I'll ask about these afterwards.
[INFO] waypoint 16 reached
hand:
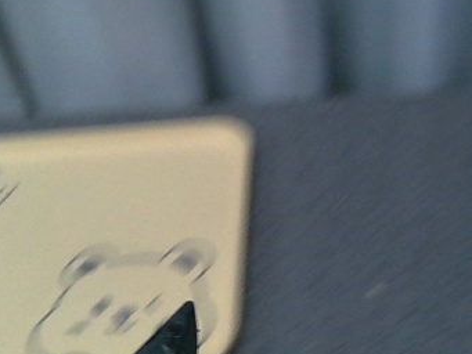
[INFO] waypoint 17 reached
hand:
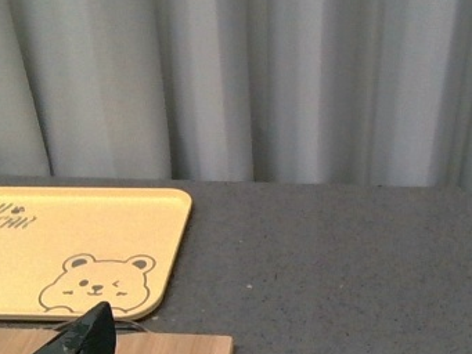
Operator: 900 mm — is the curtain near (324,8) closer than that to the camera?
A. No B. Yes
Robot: B
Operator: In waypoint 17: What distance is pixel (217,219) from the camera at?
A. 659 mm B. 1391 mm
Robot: A
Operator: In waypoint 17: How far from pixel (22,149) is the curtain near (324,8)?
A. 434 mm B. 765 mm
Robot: A
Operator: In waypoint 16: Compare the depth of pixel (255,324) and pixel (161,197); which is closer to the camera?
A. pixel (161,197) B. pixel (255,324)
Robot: B
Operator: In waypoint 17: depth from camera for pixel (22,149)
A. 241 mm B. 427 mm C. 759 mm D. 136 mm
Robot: C
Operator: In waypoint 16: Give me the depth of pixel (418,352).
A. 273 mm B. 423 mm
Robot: A
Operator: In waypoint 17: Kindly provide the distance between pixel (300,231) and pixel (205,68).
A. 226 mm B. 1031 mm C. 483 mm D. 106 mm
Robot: A
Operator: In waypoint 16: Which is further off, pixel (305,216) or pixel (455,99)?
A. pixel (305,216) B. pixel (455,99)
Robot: B
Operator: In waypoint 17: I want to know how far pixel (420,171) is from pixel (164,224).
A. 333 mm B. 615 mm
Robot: A
